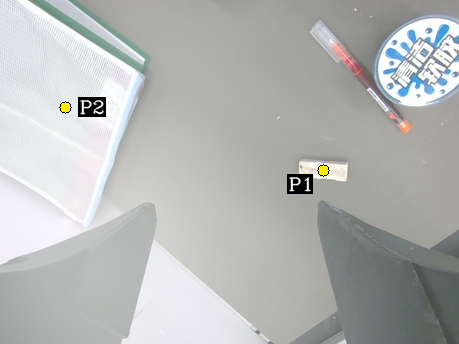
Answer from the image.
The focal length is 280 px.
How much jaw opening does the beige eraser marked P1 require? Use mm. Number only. 23
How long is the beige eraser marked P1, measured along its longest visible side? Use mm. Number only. 54
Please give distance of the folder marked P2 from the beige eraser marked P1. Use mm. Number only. 376
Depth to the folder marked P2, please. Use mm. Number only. 413
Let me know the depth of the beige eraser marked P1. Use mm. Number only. 321
